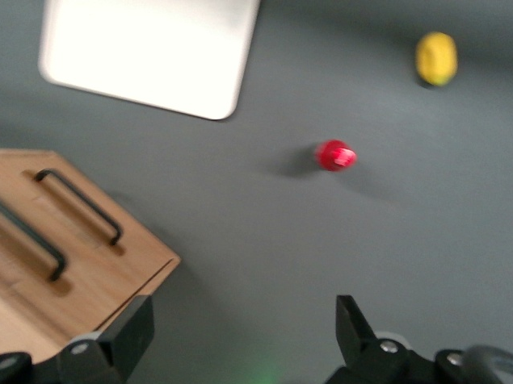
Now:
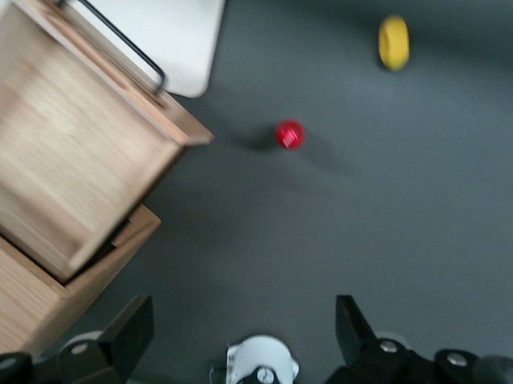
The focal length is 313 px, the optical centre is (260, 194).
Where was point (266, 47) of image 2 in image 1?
[299, 66]
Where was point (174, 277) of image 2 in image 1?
[195, 325]
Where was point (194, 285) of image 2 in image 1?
[219, 334]
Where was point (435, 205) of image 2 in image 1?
[489, 230]
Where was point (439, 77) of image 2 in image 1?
[485, 92]
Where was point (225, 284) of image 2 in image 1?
[255, 331]
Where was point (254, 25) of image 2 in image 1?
[285, 43]
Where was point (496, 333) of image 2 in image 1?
out of view
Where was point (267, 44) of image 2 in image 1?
[300, 63]
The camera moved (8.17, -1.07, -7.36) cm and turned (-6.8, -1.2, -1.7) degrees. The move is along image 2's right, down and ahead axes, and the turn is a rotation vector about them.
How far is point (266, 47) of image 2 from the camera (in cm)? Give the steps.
In image 1: (299, 66)
Lens distortion: small
Corrected for the turn = (299, 66) rotated by (6.8, 1.2, 1.7) degrees = (313, 21)
Disparity in x = 313 - 266 = 47 px
Pixels from centre = 313 - 260 = 53 px
Depth = (focal length * move right - pixels from centre * move ahead) / disparity = (313 * 8.17 - 53 * (-7.36)) / 47 = (2557.21 - (-390.08)) / 47 = 2947.29 / 47 = 62.7 cm
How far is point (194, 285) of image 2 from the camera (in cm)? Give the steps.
In image 1: (219, 334)
Lens distortion: small
Corrected for the turn = (219, 334) rotated by (6.8, 1.2, 1.7) degrees = (224, 290)
Disparity in x = 224 - 194 = 30 px
Pixels from centre = 224 - 260 = -36 px
Depth = (focal length * move right - pixels from centre * move ahead) / disparity = (313 * 8.17 - (-36) * (-7.36)) / 30 = (2557.21 - 264.96) / 30 = 2292.25 / 30 = 76.4 cm
